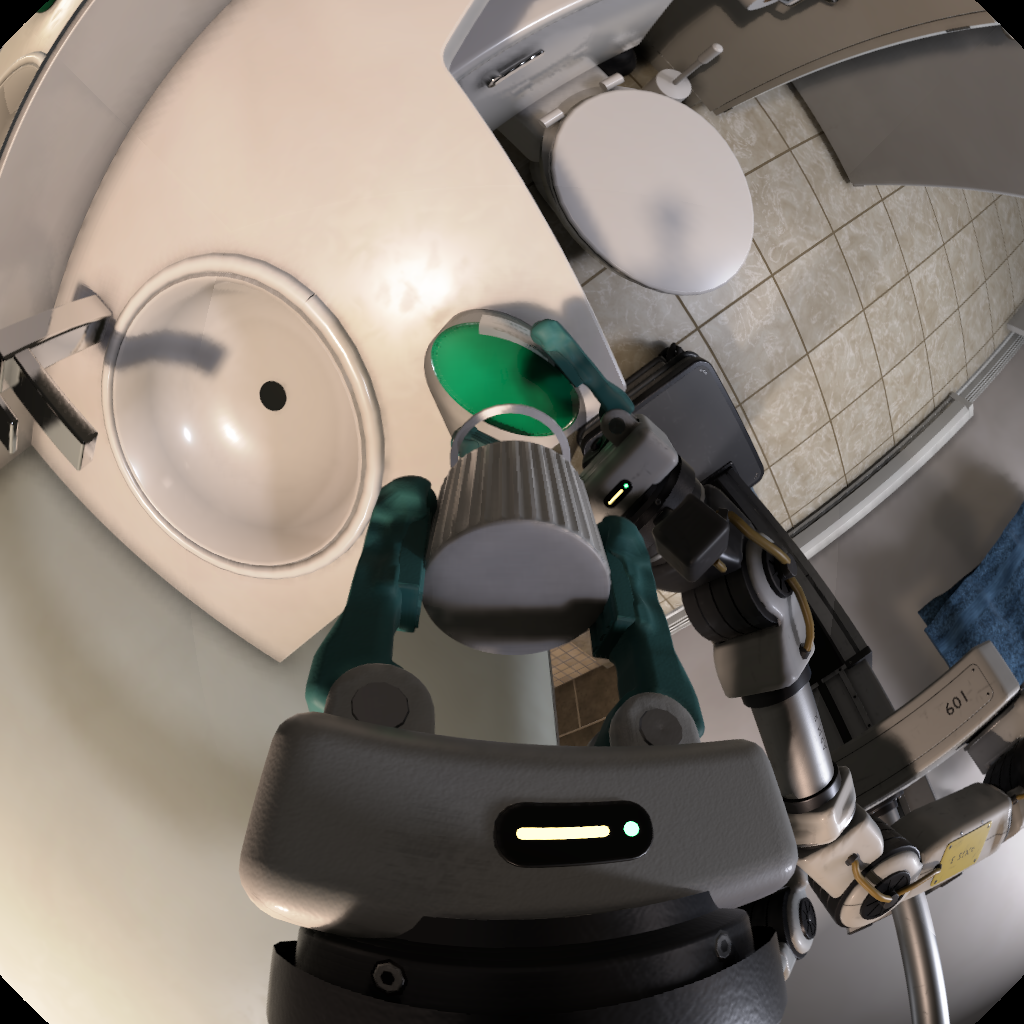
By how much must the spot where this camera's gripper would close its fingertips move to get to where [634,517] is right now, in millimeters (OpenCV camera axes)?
(64, -2, 89)

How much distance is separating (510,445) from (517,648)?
55 millimetres

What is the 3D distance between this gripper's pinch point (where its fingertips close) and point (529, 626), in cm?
3.2

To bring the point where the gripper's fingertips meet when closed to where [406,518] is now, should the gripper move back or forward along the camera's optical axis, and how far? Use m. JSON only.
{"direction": "back", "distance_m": 0.022}

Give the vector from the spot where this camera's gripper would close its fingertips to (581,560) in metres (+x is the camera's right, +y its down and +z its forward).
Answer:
(0.015, 0.005, -0.033)

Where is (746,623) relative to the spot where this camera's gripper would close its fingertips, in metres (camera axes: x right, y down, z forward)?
(0.144, 0.063, 0.098)

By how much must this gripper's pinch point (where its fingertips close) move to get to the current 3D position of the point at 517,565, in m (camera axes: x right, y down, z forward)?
(0.001, 0.007, -0.032)

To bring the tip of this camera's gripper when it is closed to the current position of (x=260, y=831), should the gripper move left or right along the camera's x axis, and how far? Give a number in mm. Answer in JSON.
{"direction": "left", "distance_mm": 26}

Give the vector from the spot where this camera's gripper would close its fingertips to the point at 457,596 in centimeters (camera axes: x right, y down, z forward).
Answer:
(-1.3, 1.5, -2.7)

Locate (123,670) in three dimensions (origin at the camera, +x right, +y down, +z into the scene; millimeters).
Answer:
(-481, 196, 328)

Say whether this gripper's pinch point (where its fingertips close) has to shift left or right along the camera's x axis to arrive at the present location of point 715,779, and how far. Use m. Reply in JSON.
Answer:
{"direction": "right", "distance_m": 0.028}

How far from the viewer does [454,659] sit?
2.871 ft

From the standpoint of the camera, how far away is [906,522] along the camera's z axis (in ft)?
3.64

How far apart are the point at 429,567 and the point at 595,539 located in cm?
3.8

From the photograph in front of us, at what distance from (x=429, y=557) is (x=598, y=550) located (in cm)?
3.8

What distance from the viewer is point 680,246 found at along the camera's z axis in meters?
0.59

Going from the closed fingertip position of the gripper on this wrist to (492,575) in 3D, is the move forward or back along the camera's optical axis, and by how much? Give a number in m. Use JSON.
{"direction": "back", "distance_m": 0.031}

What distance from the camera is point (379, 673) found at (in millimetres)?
64

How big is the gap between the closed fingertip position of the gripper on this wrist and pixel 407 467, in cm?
26.0

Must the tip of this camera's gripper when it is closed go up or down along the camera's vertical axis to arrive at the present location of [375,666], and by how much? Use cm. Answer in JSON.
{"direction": "down", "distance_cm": 2.1}
